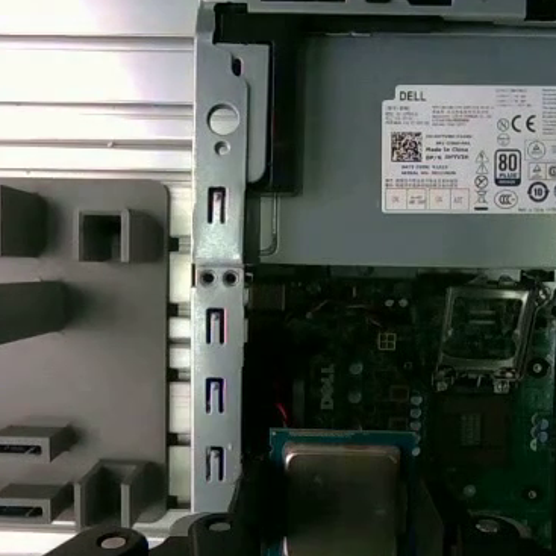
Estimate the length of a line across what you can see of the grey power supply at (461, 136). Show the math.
True span ≈ 7.8 cm
Edges: (460, 265), (463, 29)
Span in pixels = √((463 − 460)² + (265 − 29)²) = 236 px
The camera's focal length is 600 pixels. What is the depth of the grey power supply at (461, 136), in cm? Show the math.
Distance from the camera = focal length × true span ÷ span in pixels = 600 × 7.8 ÷ 236 = 19.8 cm
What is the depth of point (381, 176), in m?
0.201
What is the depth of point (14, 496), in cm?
34.4
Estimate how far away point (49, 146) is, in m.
0.359
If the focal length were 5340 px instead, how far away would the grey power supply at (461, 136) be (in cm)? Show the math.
Distance from the camera = focal length × true span ÷ span in pixels = 5340 × 7.8 ÷ 236 = 176.5 cm
